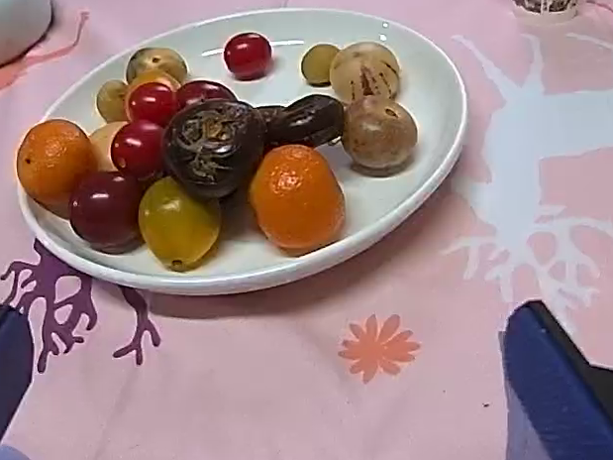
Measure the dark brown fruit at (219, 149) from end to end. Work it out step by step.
Physical span ~ 4.4 cm
Endpoints: (163, 149), (264, 149)
Span in the image = 264 - 163 = 101 px
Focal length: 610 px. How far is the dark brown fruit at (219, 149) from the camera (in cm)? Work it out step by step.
Depth = focal length * physical span / span in the image = 610 * 4.4 / 101 = 26.6 cm
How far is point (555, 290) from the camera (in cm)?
24.1
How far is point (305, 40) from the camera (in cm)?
42.4
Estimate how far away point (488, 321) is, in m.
0.238
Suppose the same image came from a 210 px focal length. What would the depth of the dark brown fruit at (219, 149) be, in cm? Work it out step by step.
Depth = focal length * physical span / span in the image = 210 * 4.4 / 101 = 9.1 cm
